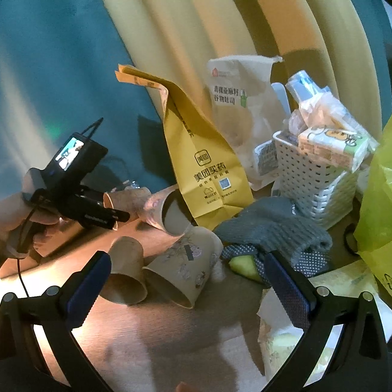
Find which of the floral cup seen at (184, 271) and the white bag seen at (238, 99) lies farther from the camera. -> white bag
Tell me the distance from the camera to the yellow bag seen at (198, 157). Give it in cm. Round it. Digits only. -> 23
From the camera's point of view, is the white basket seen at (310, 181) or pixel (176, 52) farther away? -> pixel (176, 52)
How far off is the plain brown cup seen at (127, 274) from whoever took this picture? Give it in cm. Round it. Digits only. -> 19
